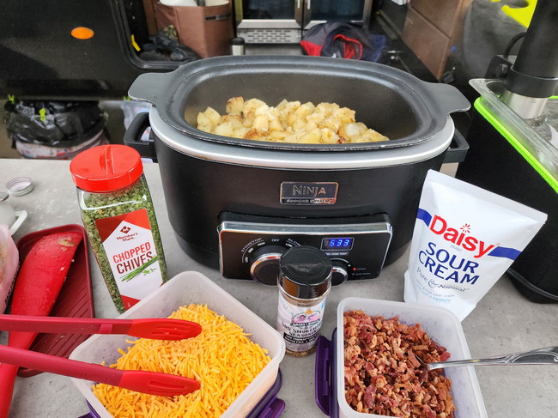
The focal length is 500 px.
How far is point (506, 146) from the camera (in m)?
0.649
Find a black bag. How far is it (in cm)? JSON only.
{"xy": [53, 122], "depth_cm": 137.9}
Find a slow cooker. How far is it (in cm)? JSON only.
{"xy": [294, 177], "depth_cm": 55.3}
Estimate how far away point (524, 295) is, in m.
0.668
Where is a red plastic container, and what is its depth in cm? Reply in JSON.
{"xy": [66, 299], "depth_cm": 64.6}
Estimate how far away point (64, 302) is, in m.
0.642
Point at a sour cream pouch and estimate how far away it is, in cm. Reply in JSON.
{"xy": [464, 242], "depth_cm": 54.9}
